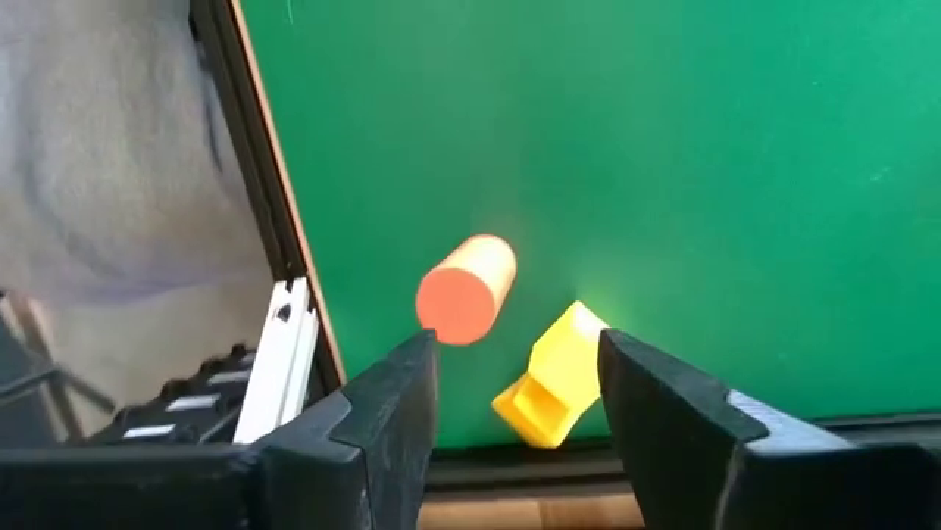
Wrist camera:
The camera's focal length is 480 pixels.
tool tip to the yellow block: 10 cm
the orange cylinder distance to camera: 17 cm
